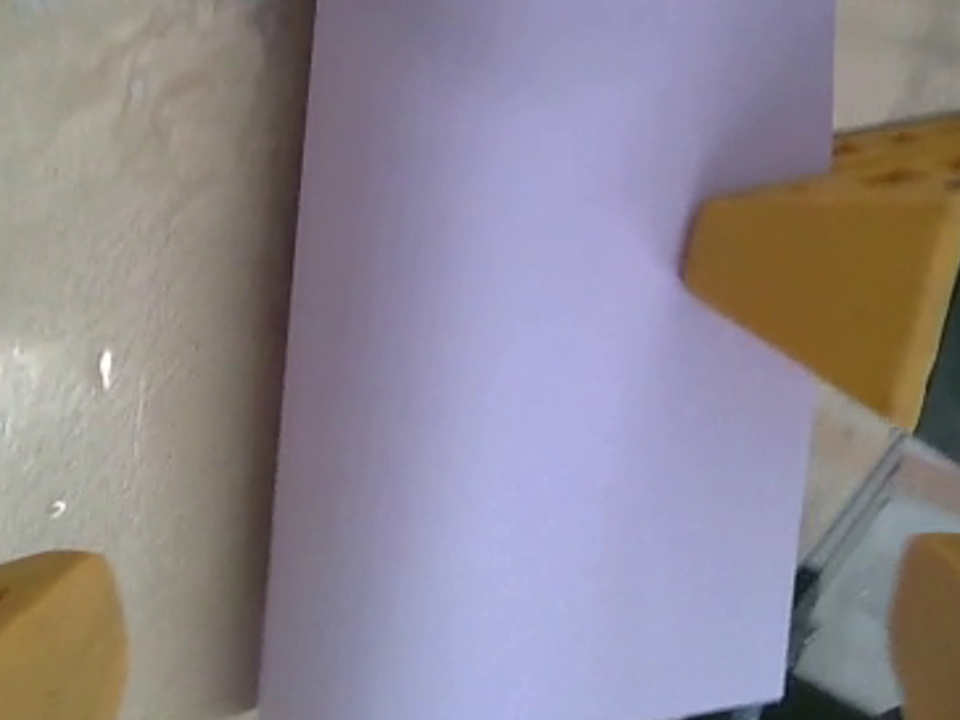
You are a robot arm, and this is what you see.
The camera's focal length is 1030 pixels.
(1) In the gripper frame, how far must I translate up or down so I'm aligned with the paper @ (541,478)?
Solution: 32 millimeters down
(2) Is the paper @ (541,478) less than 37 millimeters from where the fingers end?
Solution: nope
